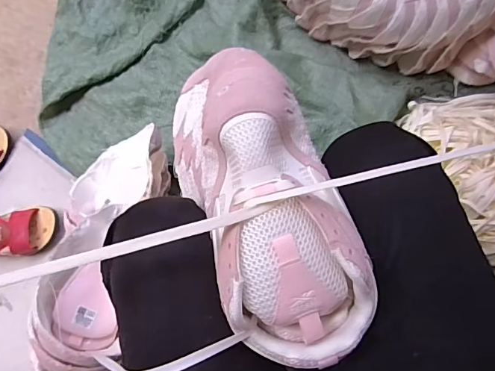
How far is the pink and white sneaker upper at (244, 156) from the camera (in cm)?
33.6
